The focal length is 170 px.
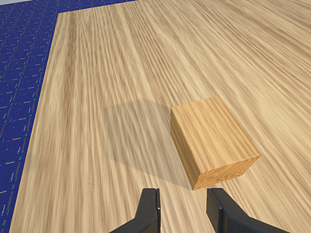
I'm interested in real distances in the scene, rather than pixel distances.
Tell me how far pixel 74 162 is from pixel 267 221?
20.8 centimetres

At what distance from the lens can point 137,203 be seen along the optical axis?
0.172 meters

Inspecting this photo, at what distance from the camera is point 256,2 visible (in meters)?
0.463

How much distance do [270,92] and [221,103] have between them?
0.423 ft

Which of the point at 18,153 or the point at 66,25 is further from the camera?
the point at 18,153

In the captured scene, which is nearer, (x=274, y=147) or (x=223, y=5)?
(x=274, y=147)

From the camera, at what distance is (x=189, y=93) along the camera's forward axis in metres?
0.264

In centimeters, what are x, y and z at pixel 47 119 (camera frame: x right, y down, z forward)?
(-15.7, 0.4, 24.9)

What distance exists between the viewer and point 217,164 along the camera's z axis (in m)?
0.139

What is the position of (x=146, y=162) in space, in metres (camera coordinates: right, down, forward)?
(-0.010, 0.054, 0.199)

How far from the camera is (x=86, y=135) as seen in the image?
227 mm

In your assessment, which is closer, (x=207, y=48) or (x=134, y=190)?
(x=134, y=190)

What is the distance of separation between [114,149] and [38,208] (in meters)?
0.094

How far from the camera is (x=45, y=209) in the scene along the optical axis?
17.4 cm

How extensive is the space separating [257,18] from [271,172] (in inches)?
15.19

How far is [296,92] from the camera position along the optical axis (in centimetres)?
25.2

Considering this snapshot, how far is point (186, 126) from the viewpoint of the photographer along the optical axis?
163mm
